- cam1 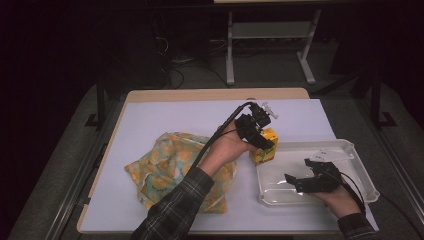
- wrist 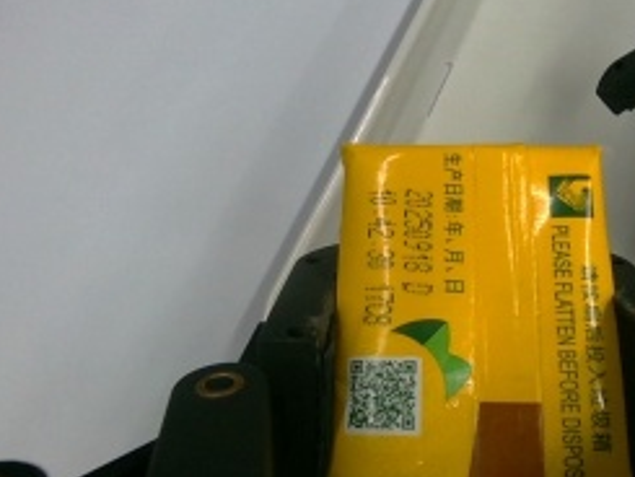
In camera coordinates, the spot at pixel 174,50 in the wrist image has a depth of 0.31 m.
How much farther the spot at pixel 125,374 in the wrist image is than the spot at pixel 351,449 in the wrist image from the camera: 0.18 m.
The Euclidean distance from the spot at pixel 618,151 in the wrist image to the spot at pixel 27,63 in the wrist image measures 0.30 m.
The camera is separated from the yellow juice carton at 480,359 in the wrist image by 0.08 m.
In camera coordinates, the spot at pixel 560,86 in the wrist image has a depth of 0.27 m.
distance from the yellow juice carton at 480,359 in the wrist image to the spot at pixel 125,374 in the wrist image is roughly 0.21 m
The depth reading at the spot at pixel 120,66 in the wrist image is 0.31 m.
